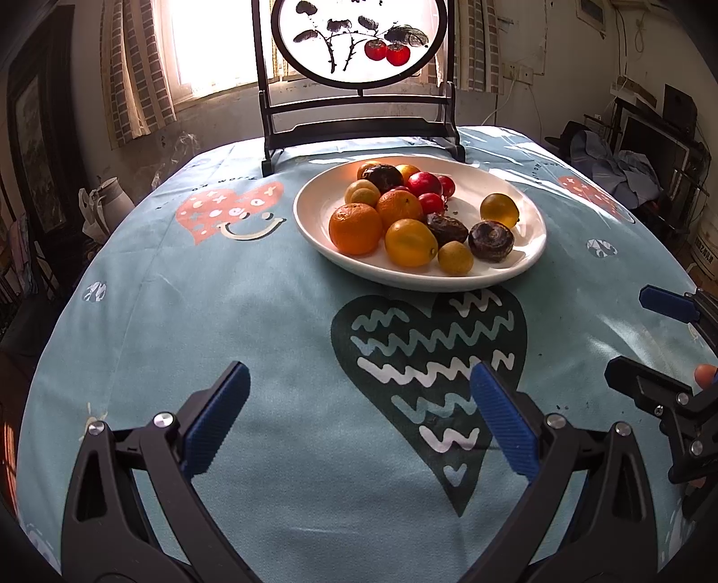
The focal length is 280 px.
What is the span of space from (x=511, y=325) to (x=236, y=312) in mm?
213

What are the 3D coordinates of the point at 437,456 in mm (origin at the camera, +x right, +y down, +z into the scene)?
(43, 95, 126)

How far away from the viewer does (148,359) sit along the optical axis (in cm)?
16.9

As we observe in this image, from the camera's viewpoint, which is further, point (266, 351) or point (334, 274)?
point (334, 274)

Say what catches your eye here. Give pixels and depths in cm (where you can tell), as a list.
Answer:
- white plate (323, 206): 29.6 cm
- round painted screen (359, 40)

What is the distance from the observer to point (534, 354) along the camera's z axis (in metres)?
0.166

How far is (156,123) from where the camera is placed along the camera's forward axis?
2.393 feet

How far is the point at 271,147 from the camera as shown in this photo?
430mm

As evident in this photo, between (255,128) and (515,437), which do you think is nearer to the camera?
(515,437)

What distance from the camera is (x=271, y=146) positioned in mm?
427

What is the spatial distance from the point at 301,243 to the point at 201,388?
0.164 metres

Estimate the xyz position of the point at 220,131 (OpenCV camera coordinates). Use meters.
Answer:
(-0.573, -0.632, 0.907)

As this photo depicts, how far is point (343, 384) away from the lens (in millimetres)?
163

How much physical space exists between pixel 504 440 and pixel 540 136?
149.1cm

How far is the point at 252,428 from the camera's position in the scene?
14.0 cm

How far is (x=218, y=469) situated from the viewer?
0.119 m

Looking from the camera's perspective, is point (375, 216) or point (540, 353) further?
point (375, 216)

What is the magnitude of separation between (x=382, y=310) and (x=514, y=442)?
0.143 m
